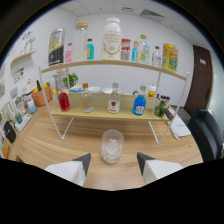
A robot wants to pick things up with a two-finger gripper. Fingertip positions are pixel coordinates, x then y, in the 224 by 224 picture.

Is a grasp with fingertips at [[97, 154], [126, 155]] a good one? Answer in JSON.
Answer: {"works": false, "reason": "slips"}

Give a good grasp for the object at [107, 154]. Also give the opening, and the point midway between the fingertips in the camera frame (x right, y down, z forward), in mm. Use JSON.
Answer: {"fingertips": [[99, 142], [125, 144]], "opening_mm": 83, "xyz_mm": [1, 94, 253]}

